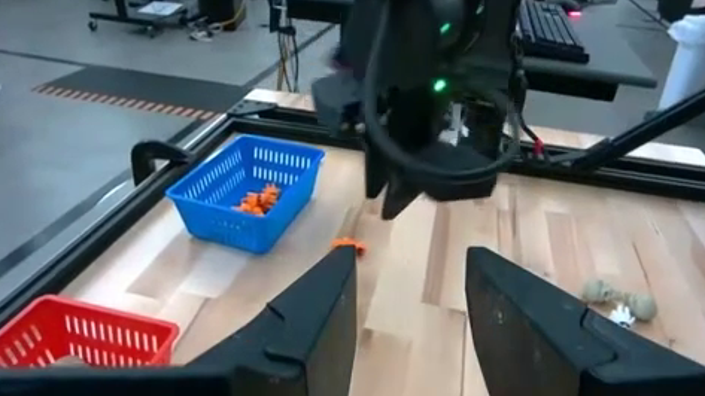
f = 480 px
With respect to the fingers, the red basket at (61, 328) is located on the left.
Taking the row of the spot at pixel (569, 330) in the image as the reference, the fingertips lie above it.
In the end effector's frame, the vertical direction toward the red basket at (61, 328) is down.
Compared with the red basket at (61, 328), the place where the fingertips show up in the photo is higher.
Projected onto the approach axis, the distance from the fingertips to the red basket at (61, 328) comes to 0.195 meters.
